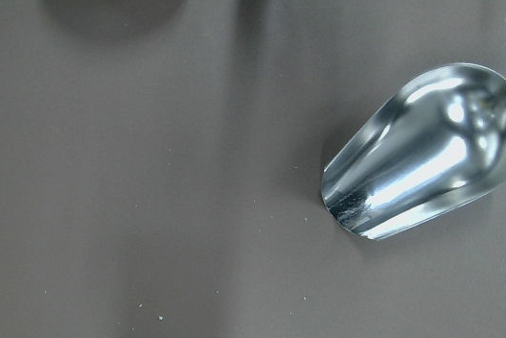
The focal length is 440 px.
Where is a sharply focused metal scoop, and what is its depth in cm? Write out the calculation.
Location: (439, 146)
Endpoints: (401, 89), (452, 208)
Span in the image = sqrt((452 - 401)**2 + (208 - 89)**2) = 129 px
Physical span ~ 9.5 cm
Depth = focal length * physical span / span in the image = 440 * 9.5 / 129 = 32.4 cm
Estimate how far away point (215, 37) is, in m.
0.374
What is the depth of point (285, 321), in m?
0.357
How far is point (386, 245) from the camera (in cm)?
35.2
